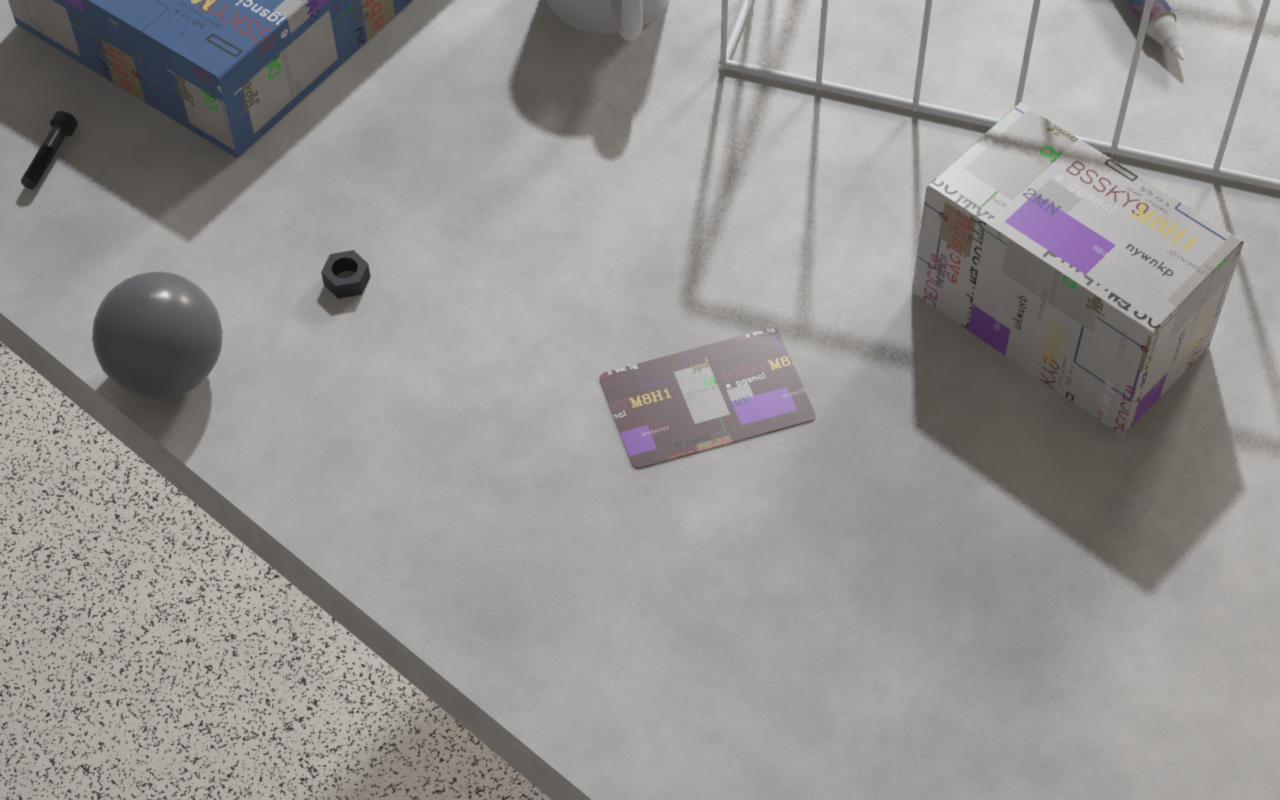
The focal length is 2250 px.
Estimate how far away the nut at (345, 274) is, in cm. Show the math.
Real size ≈ 2.2 cm
Opposite edges: (322, 278), (369, 270)
Apparent size = √((369 − 322)² + (278 − 270)²) = 48 px
Depth = focal length × real size ÷ apparent size = 2250 × 2.2 ÷ 48 = 103.1 cm
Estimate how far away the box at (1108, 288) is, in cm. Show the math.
Real size ≈ 14.4 cm
Opposite edges: (941, 174), (1202, 352)
Apparent size = √((1202 − 941)² + (352 − 174)²) = 316 px
Depth = focal length × real size ÷ apparent size = 2250 × 14.4 ÷ 316 = 102.5 cm
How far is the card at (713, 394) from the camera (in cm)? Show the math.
Real size ≈ 8.5 cm
Opposite edges: (616, 421), (796, 372)
Apparent size = √((796 − 616)² + (421 − 372)²) = 187 px
Depth = focal length × real size ÷ apparent size = 2250 × 8.5 ÷ 187 = 102.3 cm
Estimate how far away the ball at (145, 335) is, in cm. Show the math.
Real size ≈ 5.6 cm
Opposite edges: (92, 335), (222, 335)
Apparent size = 222 − 92 = 130 px
Depth = focal length × real size ÷ apparent size = 2250 × 5.6 ÷ 130 = 96.9 cm
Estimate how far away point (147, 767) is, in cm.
192.3
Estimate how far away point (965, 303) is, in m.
1.016
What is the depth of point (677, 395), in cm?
101.0
